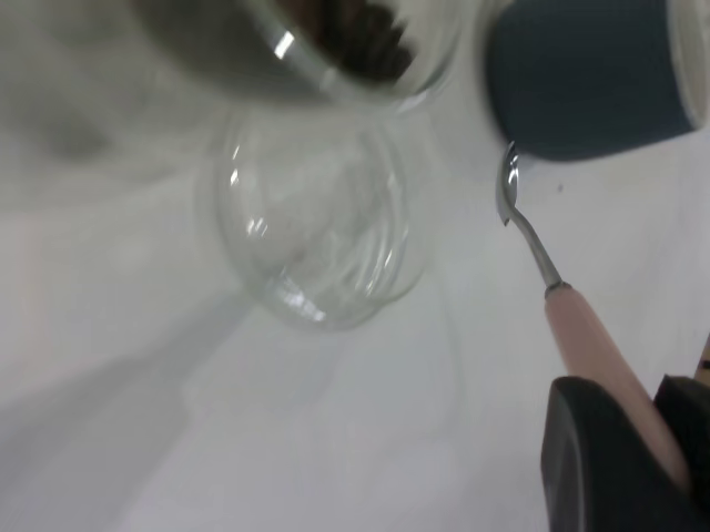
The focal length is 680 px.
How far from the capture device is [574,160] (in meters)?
0.34

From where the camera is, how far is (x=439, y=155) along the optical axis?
31.4 cm

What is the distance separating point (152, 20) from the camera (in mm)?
194

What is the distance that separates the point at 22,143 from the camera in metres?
0.16

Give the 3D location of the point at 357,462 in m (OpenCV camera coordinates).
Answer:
(-0.002, 0.070, 0.253)

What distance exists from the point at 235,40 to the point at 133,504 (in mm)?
143

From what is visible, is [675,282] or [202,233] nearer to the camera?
[202,233]

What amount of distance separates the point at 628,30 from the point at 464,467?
20.5 centimetres

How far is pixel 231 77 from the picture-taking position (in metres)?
0.22

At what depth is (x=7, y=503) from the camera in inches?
6.06

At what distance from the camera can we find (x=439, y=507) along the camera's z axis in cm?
29.5

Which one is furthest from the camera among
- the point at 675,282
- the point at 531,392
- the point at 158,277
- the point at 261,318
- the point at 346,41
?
the point at 675,282

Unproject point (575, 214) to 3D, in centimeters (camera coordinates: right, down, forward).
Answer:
(13.6, -3.8, 43.7)

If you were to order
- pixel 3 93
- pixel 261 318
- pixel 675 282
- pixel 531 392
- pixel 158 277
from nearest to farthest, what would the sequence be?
pixel 3 93 → pixel 158 277 → pixel 261 318 → pixel 531 392 → pixel 675 282

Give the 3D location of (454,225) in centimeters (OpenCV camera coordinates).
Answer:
(4.3, -2.3, 32.0)

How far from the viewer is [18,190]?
16.2cm

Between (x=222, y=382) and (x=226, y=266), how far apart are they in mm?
35

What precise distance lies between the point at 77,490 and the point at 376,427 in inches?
4.78

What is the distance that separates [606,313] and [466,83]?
0.704 ft

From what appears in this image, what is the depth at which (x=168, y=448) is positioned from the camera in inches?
7.43

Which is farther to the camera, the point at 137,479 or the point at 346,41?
the point at 137,479

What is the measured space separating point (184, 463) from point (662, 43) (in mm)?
247

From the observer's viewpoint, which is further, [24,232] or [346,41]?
[24,232]
